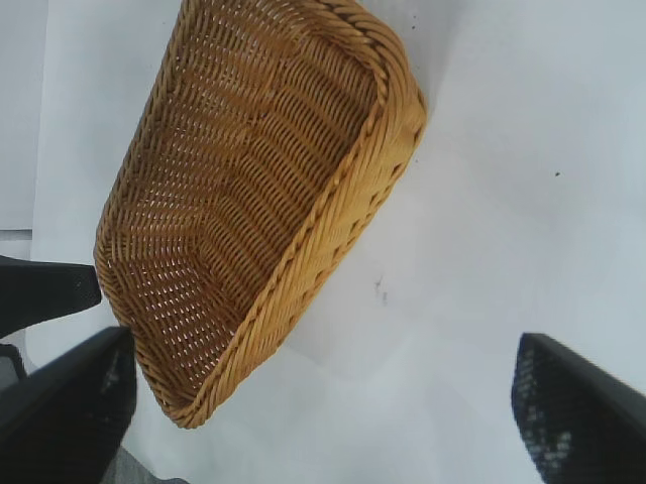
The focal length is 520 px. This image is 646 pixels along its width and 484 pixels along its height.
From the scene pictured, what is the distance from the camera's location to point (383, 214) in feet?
1.133

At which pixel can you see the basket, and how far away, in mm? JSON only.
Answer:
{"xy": [262, 191], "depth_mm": 408}

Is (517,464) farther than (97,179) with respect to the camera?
No

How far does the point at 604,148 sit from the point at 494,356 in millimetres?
127

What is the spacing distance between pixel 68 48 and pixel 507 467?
61.6cm

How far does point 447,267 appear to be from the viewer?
0.316m

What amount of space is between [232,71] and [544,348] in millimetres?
332

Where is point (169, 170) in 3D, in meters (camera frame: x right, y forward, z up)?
(-0.122, 0.404, 0.047)

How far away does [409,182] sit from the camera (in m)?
0.335

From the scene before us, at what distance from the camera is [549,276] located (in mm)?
281

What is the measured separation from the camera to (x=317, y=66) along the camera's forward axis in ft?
1.247

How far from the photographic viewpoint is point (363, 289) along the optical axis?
35.1 cm

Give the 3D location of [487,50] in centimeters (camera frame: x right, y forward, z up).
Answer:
(9.5, 30.9, 10.7)

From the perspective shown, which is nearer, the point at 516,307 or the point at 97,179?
the point at 516,307

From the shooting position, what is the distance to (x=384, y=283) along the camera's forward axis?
1.121 ft

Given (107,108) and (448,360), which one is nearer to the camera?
(448,360)

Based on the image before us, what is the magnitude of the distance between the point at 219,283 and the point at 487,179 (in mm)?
234

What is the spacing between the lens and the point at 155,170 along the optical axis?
399 mm
